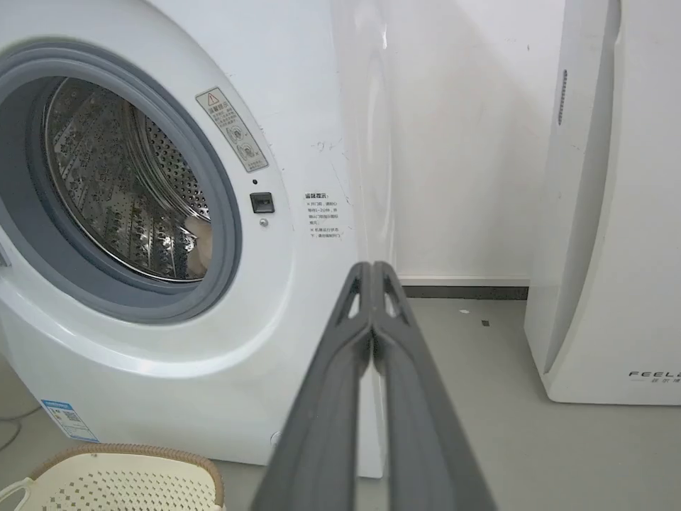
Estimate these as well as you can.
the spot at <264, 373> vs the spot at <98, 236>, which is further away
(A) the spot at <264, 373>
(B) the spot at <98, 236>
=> (B) the spot at <98, 236>
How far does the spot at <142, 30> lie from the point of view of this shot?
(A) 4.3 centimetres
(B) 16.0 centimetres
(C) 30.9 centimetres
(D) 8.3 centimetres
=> (C) 30.9 centimetres
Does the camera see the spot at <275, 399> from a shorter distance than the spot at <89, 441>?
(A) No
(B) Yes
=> (B) Yes
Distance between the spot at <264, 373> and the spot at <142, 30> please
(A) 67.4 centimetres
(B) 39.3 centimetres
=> (B) 39.3 centimetres
